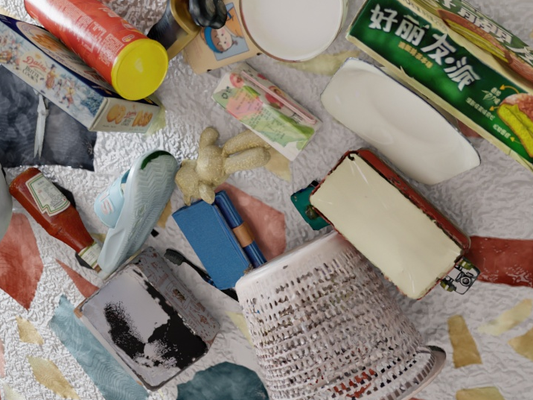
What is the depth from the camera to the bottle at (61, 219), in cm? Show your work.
Edges: (12, 180), (100, 269)
True size across the view ≈ 19.4 cm
Size in the image = √((100 − 12)² + (269 − 180)²) = 125 px
Focal length ≈ 680 px
Depth = focal length × true size / size in the image = 680 × 19.4 / 125 = 105.5 cm
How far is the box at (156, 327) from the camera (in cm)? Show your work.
Edges: (110, 276), (190, 366)
True size across the view ≈ 18.8 cm
Size in the image = √((190 − 110)² + (366 − 276)²) = 120 px
Depth = focal length × true size / size in the image = 680 × 18.8 / 120 = 106.5 cm
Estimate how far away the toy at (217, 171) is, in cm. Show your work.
Edges: (183, 201), (267, 143)
True size across the view ≈ 12.8 cm
Size in the image = √((267 − 183)² + (201 − 143)²) = 102 px
Depth = focal length × true size / size in the image = 680 × 12.8 / 102 = 85.3 cm
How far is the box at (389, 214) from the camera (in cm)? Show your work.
Edges: (331, 169), (465, 291)
True size across the view ≈ 19.8 cm
Size in the image = √((465 − 331)² + (291 − 169)²) = 181 px
Depth = focal length × true size / size in the image = 680 × 19.8 / 181 = 74.4 cm
